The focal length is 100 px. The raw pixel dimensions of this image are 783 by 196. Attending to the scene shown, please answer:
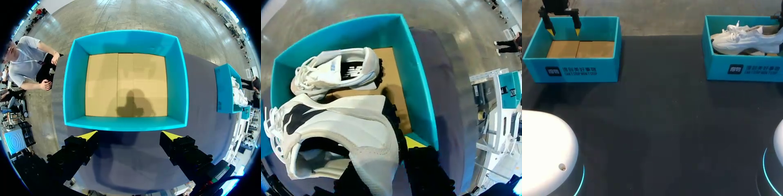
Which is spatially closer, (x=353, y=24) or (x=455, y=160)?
(x=353, y=24)

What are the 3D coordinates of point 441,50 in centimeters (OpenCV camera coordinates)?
(19.3, -18.7, 33.6)

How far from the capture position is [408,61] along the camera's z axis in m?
0.203

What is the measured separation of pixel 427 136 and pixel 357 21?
27.9 centimetres

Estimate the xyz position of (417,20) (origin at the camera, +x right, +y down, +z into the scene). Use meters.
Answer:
(0.382, -1.179, 1.189)

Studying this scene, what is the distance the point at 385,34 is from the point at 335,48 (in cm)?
14.0

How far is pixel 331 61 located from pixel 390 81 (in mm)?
173

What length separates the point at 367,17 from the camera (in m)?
0.159

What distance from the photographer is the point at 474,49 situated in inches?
53.84

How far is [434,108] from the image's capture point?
317 millimetres

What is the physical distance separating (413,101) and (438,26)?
1711mm

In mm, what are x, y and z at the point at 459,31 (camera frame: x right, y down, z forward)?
(1281, -1273, 1331)

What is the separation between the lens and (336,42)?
0.660ft

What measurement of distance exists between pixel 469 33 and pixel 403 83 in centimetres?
239.1

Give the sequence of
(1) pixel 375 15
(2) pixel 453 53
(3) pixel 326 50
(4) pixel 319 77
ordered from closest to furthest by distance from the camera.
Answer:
(1) pixel 375 15 → (4) pixel 319 77 → (3) pixel 326 50 → (2) pixel 453 53

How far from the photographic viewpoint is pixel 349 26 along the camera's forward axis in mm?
167

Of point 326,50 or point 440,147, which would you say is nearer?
point 326,50

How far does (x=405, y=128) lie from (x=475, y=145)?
409mm

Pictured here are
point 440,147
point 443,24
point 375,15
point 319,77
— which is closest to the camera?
point 375,15

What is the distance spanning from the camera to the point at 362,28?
0.189m

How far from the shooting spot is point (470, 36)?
4.521 feet

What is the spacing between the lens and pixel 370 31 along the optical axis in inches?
8.15

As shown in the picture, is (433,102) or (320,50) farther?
(433,102)
